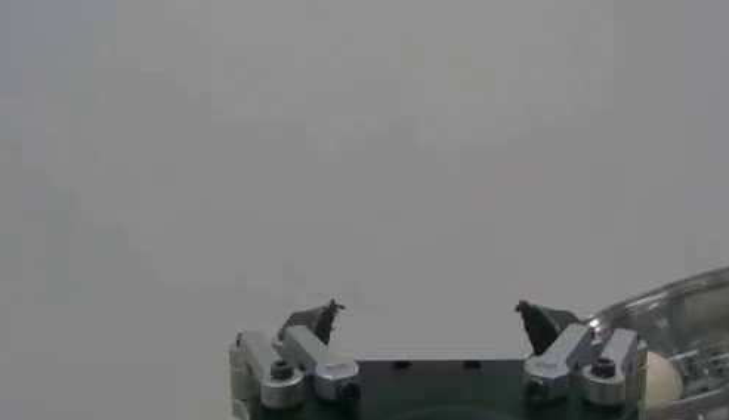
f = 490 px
Prompt: What's the camera's distance to pixel column 646, row 256 in centimeters? Tell me briefly.
Response: Somewhere near 75.5 cm.

Prompt: Looking at this photo, what's the depth of pixel column 126, row 156 in centimeters? Tell me briefly.
Response: Estimated at 70.5 cm.

Prompt: If I'm looking through this camera, how far away is pixel column 459, row 197 in centimeters? Tell me briefly.
Response: 73.6 cm from the camera.

Prompt: Give an estimate of the distance between pixel column 80, row 187 and pixel column 258, row 299. (in centimeters) Tell me briefly.
Response: approx 28.8 cm

